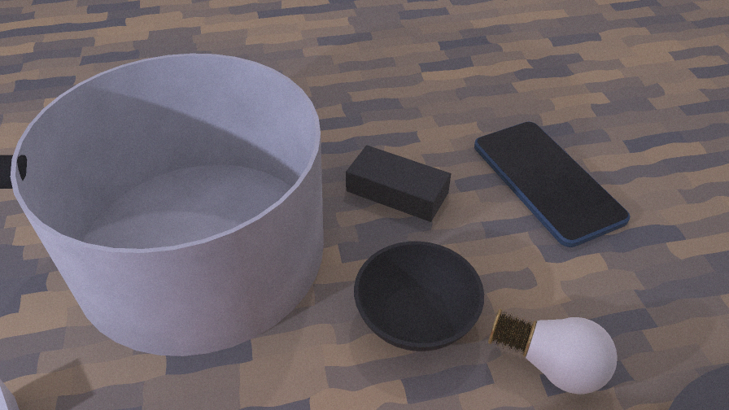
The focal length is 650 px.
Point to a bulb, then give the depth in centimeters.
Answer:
(561, 350), 40.8 centimeters

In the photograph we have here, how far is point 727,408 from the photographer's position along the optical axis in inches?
16.31

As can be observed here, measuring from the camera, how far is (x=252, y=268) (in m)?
0.41

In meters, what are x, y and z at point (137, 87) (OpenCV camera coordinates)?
(-0.177, -0.091, 0.509)

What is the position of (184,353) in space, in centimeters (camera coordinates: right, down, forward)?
(-12.4, 10.2, 45.0)

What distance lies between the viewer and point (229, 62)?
0.50 m

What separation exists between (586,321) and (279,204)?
8.20 inches

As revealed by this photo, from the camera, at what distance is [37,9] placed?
77.4 cm

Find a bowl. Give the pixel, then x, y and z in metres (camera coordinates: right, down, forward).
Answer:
(418,295), at (0.040, 0.067, 0.483)

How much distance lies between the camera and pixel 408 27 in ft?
2.46

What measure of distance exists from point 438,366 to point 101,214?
301mm

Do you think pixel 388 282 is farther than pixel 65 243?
Yes

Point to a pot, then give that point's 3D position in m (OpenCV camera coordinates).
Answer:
(175, 187), at (-0.162, -0.015, 0.561)

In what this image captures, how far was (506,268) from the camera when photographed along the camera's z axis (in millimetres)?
506

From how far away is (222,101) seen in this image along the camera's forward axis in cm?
53.2

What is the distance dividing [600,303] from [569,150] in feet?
0.56

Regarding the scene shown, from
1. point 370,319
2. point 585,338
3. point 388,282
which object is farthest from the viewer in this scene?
point 388,282

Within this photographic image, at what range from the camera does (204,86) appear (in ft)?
1.72

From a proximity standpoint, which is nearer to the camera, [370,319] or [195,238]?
[370,319]

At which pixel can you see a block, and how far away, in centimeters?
[398,182], 53.7 centimeters

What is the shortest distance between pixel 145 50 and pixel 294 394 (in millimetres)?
450
